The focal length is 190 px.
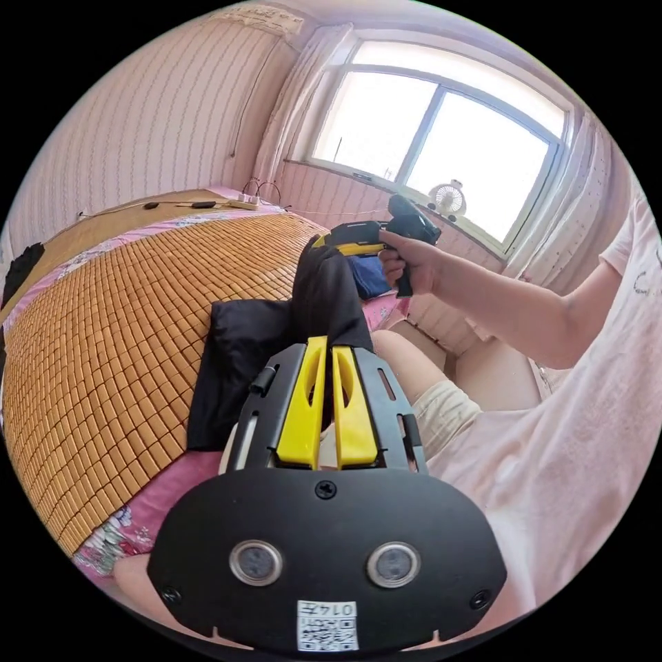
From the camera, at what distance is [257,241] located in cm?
71.5

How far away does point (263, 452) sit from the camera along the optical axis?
0.193ft

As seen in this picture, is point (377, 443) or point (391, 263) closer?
point (377, 443)

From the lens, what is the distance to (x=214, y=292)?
445mm

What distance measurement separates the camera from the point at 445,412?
0.26m

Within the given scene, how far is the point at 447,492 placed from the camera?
4.2cm

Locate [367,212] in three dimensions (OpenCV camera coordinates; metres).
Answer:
(0.286, -1.051, 1.417)

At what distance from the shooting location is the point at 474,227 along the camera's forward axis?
1142mm

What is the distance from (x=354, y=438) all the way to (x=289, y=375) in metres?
0.04

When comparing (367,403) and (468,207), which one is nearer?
(367,403)

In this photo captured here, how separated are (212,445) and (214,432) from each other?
2.1cm

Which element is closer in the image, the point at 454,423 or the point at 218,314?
the point at 454,423

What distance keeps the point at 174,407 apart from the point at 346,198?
182.0cm

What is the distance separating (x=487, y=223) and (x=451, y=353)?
118.9 centimetres

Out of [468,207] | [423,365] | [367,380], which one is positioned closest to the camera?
[367,380]

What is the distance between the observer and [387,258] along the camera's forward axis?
269 mm

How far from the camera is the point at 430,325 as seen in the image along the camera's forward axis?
1620 mm

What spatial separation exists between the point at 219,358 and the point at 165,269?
413 mm

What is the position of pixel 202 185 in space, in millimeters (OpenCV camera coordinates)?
(-1255, -1456, 1245)

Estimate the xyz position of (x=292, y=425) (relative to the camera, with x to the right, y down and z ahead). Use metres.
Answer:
(-0.016, 0.033, 0.070)

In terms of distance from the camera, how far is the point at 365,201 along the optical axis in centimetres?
137.1

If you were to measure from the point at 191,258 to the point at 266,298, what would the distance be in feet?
1.12

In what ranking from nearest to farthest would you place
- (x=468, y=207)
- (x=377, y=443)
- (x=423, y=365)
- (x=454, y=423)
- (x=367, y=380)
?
(x=377, y=443)
(x=367, y=380)
(x=454, y=423)
(x=423, y=365)
(x=468, y=207)
